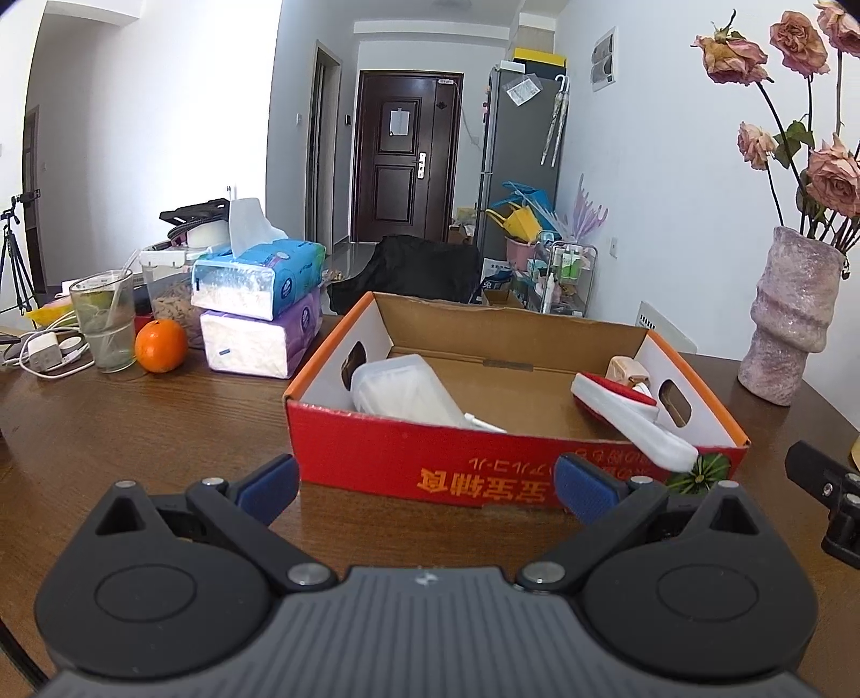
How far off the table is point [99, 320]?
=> 6.4cm.
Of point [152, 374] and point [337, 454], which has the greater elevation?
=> Point [337, 454].
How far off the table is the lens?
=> 20.5cm.
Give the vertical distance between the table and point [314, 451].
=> 3.5cm.
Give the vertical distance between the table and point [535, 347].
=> 2.8cm.
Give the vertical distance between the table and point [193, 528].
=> 12.7cm.
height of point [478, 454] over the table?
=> 5.2cm.
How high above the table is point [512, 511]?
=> 0.0cm.
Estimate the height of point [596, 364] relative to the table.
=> 1.7cm.
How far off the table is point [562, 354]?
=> 2.4cm.
